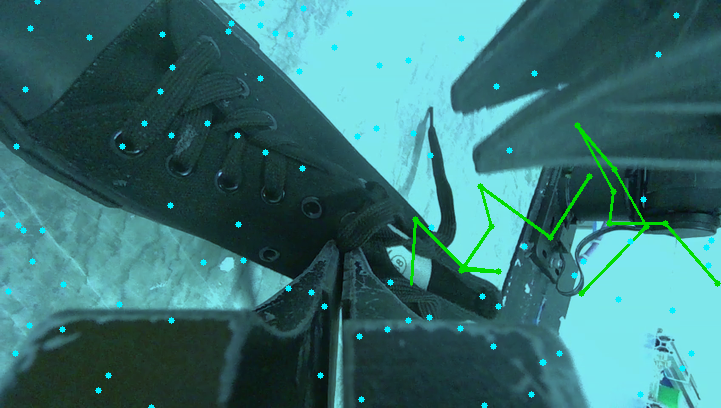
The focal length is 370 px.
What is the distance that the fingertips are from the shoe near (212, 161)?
6.0 centimetres
